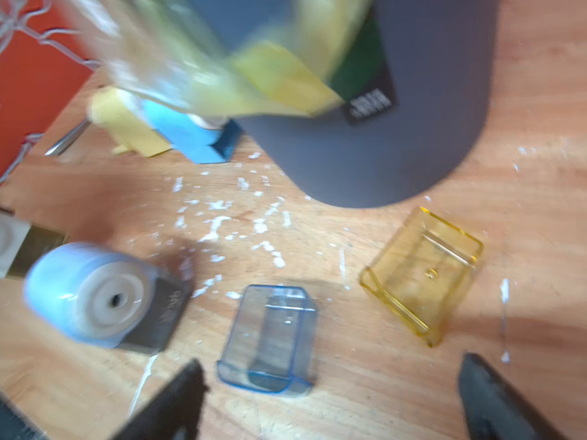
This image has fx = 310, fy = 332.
### Hey, is the small yellow sharpener at <419, 276> within 10 in of your fingertips right now? True or false?
true

